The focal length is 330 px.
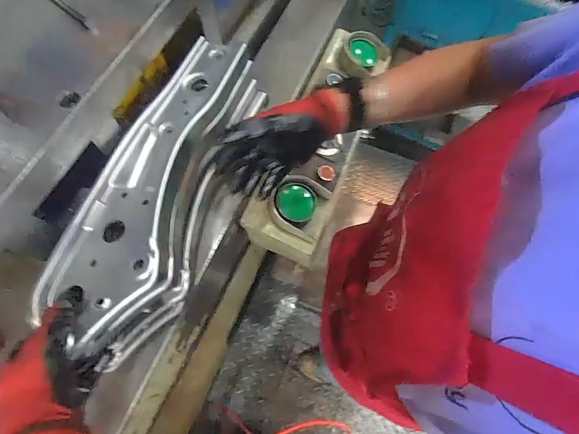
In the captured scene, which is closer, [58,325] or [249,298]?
[58,325]

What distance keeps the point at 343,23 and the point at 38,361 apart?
1010mm

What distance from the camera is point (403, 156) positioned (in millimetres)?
1434

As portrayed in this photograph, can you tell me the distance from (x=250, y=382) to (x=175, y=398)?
0.822 feet

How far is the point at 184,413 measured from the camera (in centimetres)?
108.1

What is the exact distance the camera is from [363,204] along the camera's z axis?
1.357 meters

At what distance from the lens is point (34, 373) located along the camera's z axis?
0.269 m

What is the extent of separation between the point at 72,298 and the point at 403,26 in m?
1.152

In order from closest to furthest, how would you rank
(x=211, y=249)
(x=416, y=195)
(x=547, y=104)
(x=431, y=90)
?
(x=547, y=104) → (x=416, y=195) → (x=431, y=90) → (x=211, y=249)

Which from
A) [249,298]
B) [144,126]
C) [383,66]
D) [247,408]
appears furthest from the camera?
[249,298]

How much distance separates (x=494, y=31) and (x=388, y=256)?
120.2 cm

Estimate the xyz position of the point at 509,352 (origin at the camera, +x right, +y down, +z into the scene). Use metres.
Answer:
(0.111, 0.068, 0.164)

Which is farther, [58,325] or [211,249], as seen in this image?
[211,249]

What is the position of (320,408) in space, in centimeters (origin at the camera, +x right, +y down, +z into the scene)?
(10.5, 65.5, 113.6)

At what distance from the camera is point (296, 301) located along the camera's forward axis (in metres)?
1.248

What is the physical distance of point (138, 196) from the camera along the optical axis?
0.382 m

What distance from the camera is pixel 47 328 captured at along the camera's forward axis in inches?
11.50

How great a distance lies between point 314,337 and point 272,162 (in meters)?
0.929

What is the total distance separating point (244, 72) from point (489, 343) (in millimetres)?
445

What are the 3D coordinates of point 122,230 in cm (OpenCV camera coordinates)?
(-18.6, 1.5, 37.1)

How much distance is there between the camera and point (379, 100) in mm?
385

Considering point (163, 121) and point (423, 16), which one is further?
point (423, 16)

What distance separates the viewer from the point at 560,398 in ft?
0.462
